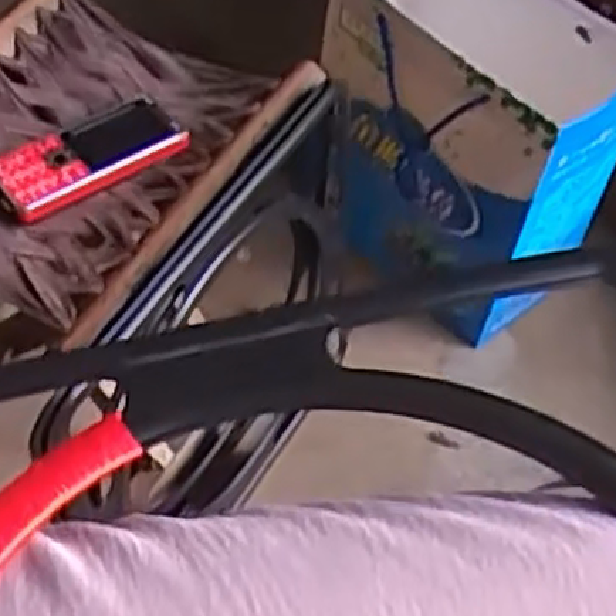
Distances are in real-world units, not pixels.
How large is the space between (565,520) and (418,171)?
0.597m

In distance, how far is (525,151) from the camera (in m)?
0.786

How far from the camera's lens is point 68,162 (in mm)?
647

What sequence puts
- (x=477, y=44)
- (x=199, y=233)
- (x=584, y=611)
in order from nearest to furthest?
(x=584, y=611) < (x=199, y=233) < (x=477, y=44)

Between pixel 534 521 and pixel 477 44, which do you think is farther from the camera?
pixel 477 44

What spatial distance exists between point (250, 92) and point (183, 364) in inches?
15.52

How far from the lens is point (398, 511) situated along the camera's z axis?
1.105ft

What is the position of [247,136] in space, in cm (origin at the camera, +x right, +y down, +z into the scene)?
(-4.1, -11.5, 68.6)

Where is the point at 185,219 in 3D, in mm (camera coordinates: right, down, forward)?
(-74, -54, 619)

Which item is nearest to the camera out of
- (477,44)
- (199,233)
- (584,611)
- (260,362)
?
(584,611)

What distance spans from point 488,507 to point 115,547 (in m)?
0.117

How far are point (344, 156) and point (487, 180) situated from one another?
6.52 inches

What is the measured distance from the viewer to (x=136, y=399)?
0.364 m

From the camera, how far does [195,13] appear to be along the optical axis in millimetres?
1377

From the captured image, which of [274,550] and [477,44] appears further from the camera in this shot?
[477,44]

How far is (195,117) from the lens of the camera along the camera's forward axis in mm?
705

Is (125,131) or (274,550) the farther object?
(125,131)

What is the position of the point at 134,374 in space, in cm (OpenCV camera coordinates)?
(-6.3, 2.4, 37.2)

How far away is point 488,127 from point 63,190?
34.1 centimetres

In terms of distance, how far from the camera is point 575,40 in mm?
832

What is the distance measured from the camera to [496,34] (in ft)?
2.941

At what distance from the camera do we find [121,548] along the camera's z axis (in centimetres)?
33.0

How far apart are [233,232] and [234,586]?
1.183 feet
